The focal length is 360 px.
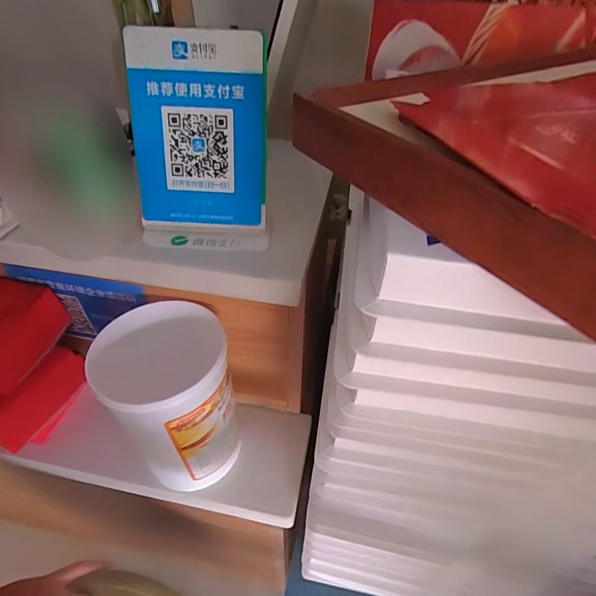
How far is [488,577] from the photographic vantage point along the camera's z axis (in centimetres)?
37.0

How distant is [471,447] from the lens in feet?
0.763

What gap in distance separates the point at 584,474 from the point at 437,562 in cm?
22.2

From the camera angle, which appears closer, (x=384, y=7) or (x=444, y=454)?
(x=444, y=454)

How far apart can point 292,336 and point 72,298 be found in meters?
0.272

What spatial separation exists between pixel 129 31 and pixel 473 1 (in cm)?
30.6

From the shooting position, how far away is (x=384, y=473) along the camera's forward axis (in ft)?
0.933

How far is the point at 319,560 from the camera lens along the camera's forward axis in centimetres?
43.6

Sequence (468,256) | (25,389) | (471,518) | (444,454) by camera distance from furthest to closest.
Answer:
(25,389), (471,518), (444,454), (468,256)

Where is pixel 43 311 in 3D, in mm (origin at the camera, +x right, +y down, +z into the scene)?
(-303, 16, 428)

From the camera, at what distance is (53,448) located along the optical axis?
1.556 ft

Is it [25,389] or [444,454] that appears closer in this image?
[444,454]

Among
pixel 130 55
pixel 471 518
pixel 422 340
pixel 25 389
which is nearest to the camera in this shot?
pixel 422 340

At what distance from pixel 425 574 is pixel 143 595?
0.325m

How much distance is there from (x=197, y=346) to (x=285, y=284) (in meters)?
0.194

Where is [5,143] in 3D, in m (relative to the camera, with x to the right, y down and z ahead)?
(-0.469, -0.249, 0.578)

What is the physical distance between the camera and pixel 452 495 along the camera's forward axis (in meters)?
0.289

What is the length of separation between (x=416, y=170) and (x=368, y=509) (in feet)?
0.996

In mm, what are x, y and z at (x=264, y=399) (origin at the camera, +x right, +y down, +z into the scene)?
(-50, 149, 528)

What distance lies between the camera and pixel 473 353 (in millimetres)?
173

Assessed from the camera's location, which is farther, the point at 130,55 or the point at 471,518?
the point at 471,518

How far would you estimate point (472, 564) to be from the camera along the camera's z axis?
360mm

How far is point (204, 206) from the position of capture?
1.063 ft
